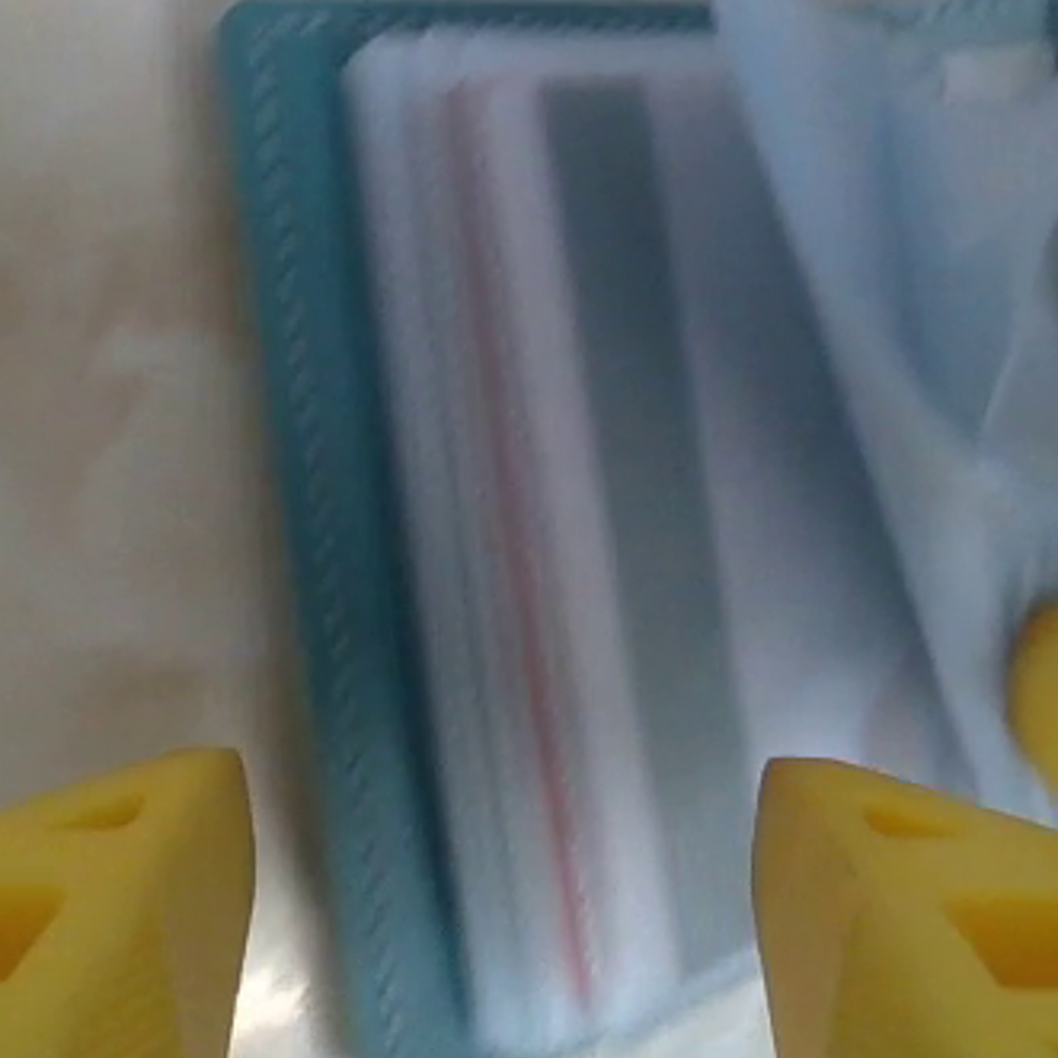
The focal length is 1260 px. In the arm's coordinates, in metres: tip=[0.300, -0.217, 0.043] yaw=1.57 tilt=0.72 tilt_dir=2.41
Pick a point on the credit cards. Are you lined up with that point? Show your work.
Credit cards: at (564, 544)
Where the gripper would land if lowered straight down: (377, 751)
Gap right in the image ≈ 0.016 m
Gap up in the image ≈ 0.018 m
Image right, in the arm's axes = (cos(yaw), sin(yaw)) = (cos(1.57), sin(1.57)) = (0.001, 1.000)
Image up, in the arm's axes = (-sin(yaw), cos(yaw)) = (-1.000, 0.001)
Move = gap right × image right + gap up × image up = 0.016 × (0.001, 1.000) + 0.018 × (-1.000, 0.001) = (-0.018, 0.016) m
Target = tip + move = (0.300, -0.217) + (-0.018, 0.016) = (0.282, -0.201) m
Length of the move = √((-0.018)² + 0.016²) = 0.024 m
Lined up (within 0.02 m)? 0.024 ≥ 0.02, so no
